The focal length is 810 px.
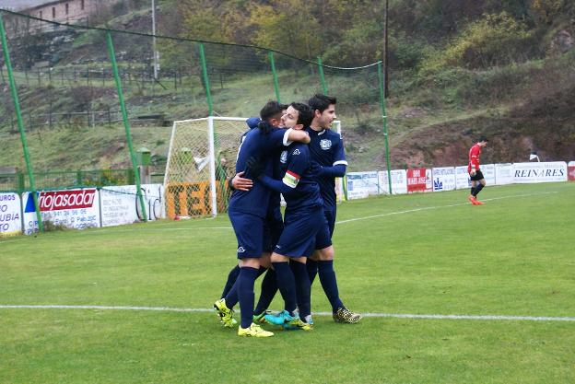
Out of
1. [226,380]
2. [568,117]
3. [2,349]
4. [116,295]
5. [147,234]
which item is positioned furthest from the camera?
[568,117]

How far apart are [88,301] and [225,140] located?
55.4 feet

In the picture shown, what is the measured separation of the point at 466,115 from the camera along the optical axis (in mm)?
55344

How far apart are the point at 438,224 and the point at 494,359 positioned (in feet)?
41.3

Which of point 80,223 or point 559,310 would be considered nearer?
point 559,310

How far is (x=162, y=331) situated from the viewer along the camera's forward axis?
705 centimetres

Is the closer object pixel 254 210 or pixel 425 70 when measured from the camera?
pixel 254 210

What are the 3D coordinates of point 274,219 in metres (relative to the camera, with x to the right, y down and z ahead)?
(-0.12, 0.25, 7.27)

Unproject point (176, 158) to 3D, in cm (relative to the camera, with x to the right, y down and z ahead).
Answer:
(-358, -107, 2595)

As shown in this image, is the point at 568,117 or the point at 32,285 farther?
the point at 568,117

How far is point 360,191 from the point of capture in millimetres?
33250

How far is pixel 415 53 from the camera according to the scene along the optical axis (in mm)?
60938

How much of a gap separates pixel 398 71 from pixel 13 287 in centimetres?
5138

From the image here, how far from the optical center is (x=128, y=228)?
68.0ft

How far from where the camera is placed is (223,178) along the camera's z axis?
2552 cm

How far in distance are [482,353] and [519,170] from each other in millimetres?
38015

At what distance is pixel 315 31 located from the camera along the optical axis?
2603 inches

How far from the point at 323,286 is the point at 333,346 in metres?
1.18

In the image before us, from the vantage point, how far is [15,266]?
513 inches

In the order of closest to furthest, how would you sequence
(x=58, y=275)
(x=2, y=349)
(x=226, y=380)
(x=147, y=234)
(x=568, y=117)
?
(x=226, y=380)
(x=2, y=349)
(x=58, y=275)
(x=147, y=234)
(x=568, y=117)

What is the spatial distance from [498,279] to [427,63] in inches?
2047

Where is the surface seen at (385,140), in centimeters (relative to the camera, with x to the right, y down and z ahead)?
(416, -219, 3412)

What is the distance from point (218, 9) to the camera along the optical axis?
7706cm
